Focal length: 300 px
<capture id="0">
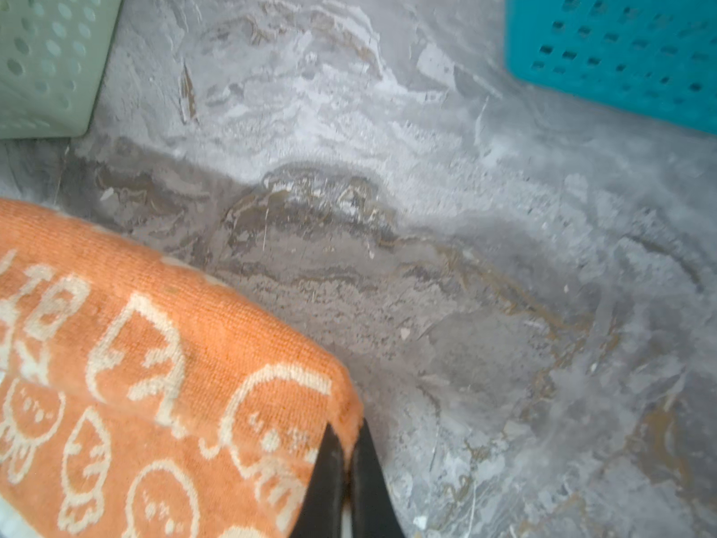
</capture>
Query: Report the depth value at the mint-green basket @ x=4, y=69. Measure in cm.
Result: 17.7
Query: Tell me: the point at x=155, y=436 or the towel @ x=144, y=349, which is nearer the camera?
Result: towel @ x=144, y=349
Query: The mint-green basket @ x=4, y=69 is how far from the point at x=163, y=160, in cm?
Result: 9.7
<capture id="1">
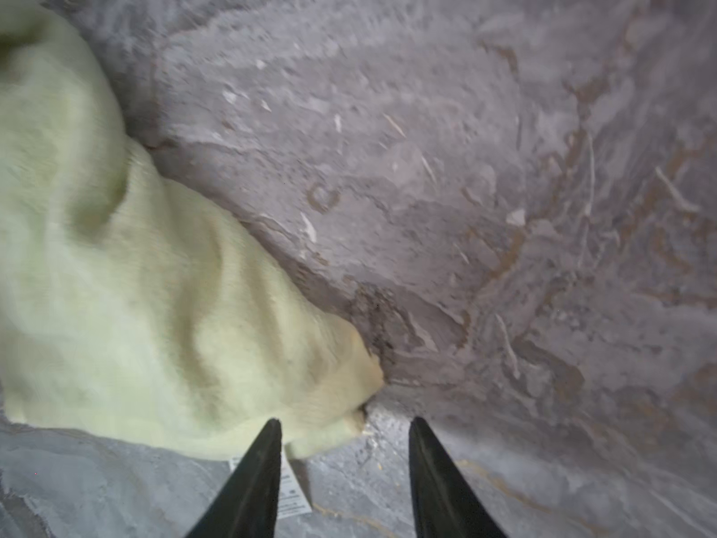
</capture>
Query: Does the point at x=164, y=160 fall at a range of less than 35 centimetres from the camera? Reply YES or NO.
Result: YES
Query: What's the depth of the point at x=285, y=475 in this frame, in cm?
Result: 7.1
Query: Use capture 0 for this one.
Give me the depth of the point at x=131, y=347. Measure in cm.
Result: 10.7
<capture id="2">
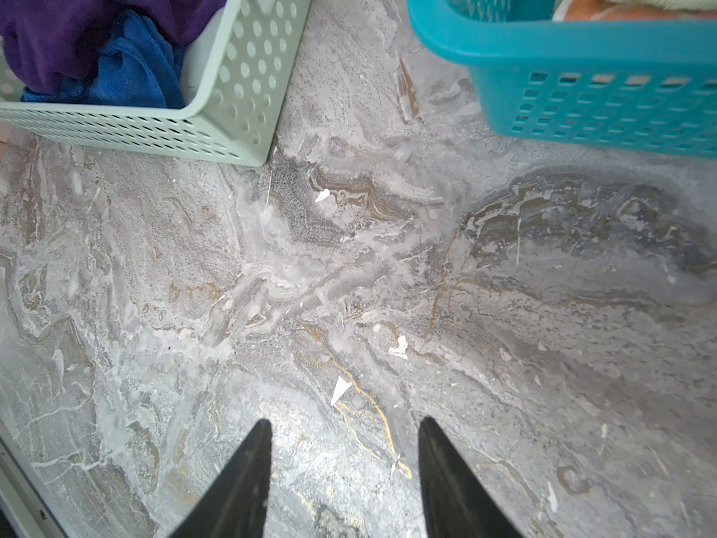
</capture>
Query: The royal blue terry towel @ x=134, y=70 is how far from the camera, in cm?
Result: 25.3
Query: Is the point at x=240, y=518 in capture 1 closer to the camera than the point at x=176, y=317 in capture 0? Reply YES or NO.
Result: YES
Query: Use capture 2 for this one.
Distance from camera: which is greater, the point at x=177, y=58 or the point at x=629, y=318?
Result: point at x=177, y=58
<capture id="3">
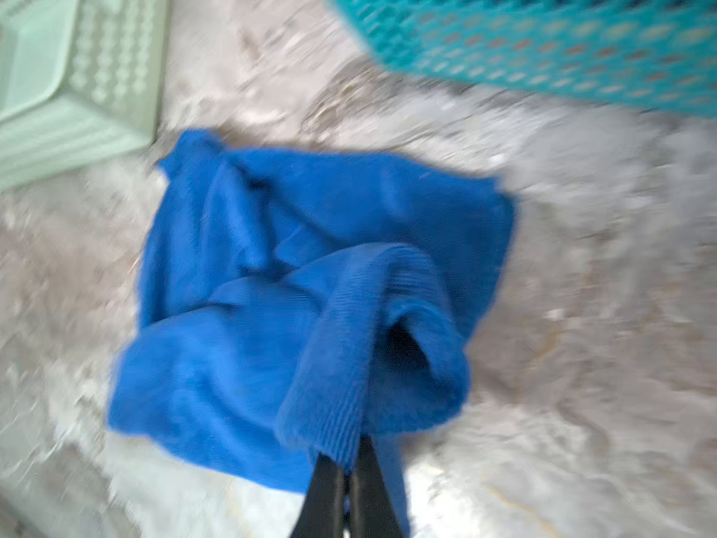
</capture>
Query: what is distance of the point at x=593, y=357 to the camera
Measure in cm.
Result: 15.2
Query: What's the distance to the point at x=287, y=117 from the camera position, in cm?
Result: 23.3
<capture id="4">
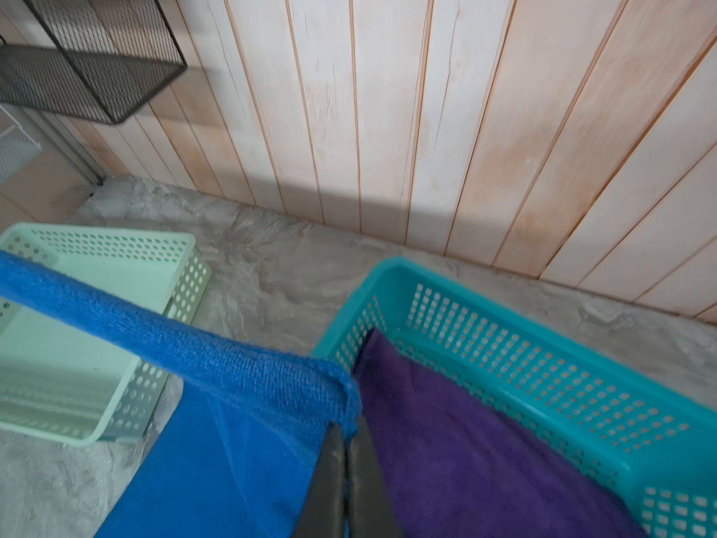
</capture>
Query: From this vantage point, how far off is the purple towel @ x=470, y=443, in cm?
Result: 29.7
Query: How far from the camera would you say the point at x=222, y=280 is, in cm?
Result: 47.7
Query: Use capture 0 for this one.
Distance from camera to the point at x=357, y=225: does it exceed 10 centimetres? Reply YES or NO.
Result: YES
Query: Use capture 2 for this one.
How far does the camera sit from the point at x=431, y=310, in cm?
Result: 19.3
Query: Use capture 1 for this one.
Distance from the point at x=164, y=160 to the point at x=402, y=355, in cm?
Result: 14.3
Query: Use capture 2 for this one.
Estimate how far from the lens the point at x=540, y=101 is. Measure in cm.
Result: 14.2
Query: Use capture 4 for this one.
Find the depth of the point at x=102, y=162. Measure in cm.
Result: 63.2
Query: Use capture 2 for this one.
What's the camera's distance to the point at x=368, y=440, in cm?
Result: 19.2
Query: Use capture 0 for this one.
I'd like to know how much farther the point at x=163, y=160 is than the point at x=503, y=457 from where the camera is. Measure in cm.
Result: 6.3
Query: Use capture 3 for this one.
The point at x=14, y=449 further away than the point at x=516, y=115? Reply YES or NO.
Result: YES
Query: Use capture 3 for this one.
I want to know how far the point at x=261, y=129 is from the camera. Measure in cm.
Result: 24.0
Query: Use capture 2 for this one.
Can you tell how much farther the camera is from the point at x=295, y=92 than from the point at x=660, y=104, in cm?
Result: 12.6
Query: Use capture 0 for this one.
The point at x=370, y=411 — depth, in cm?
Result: 16.6
